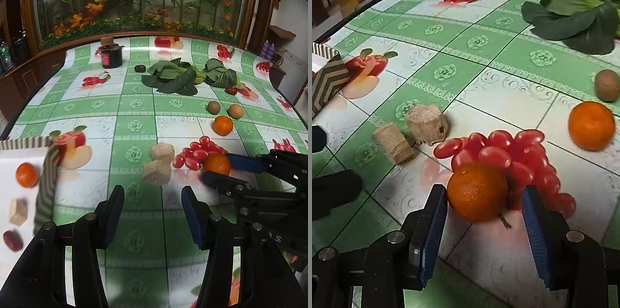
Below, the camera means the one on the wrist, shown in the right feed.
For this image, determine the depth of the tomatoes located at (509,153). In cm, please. 14.9 cm
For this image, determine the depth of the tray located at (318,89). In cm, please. 19.6 cm
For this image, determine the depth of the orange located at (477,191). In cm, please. 10.5 cm
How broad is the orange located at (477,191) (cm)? 2.9 cm
